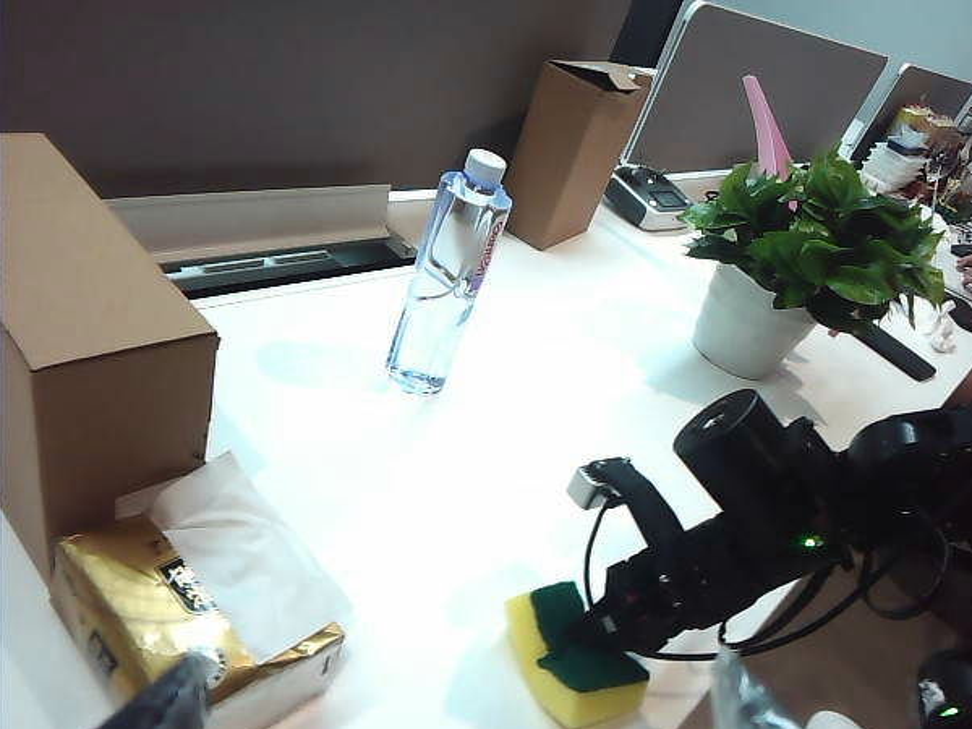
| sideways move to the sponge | 4cm right |
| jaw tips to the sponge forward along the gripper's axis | 28cm |
